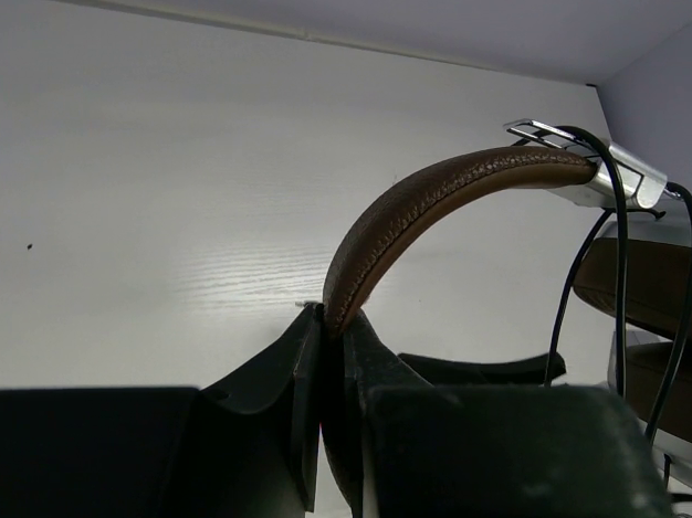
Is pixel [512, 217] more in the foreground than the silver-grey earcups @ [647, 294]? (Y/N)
N
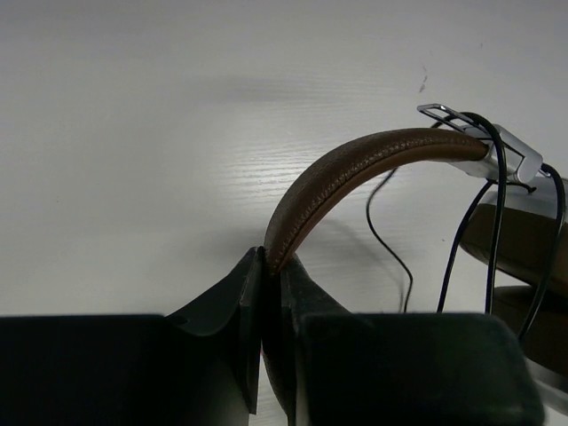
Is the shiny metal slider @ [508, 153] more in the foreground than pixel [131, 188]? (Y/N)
Y
